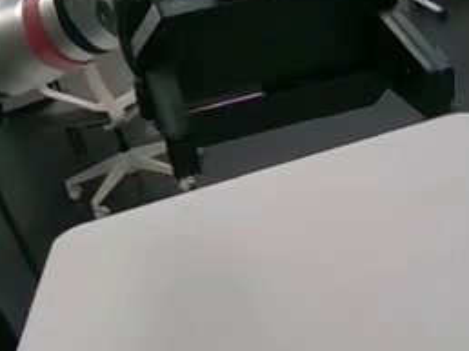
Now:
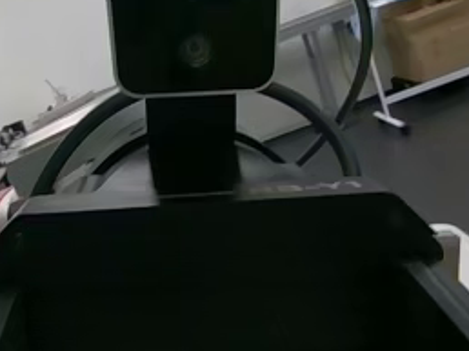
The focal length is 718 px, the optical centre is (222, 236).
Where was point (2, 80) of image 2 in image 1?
out of view
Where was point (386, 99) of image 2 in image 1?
out of view
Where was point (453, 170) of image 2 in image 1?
out of view
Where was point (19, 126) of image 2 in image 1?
out of view
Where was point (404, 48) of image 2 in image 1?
out of view
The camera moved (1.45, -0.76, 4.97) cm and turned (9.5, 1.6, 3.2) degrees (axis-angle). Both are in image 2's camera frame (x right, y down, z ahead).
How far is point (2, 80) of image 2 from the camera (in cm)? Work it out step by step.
In image 1: out of view, so can't triangulate
Estimated depth ≈ 465.8 cm
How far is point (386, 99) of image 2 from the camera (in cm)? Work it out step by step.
In image 1: out of view, so can't triangulate
Estimated depth ≈ 463.6 cm
